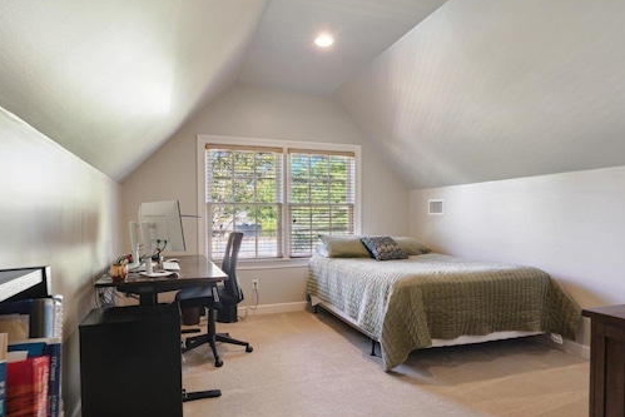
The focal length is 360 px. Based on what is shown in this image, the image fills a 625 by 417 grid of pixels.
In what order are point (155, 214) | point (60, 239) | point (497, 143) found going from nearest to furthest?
1. point (60, 239)
2. point (155, 214)
3. point (497, 143)

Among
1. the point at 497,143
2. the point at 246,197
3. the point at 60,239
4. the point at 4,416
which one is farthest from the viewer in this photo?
the point at 246,197

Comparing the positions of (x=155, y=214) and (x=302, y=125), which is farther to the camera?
(x=302, y=125)

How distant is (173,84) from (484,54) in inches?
85.1

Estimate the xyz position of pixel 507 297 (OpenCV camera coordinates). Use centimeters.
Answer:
(157, 72, 296)

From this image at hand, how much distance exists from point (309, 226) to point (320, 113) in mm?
1414

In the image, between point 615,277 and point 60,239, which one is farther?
point 615,277

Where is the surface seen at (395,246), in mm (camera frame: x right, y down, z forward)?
(938, 432, 4171)

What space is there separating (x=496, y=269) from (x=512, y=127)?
1189mm

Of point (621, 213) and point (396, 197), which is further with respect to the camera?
point (396, 197)

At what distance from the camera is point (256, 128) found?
4.28 m

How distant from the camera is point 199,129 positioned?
4.05 metres

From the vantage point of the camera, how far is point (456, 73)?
118 inches

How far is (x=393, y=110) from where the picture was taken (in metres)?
3.97

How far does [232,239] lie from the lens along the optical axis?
3.03 meters

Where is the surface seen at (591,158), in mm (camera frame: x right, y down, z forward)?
(2140, -381, 2874)

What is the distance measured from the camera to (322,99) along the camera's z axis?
15.2 ft

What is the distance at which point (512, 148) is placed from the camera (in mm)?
3286

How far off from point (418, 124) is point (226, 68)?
2.00 m

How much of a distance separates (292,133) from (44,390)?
4093mm

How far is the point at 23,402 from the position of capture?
1.59ft

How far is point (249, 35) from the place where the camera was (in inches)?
112

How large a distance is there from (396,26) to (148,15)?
2.21m
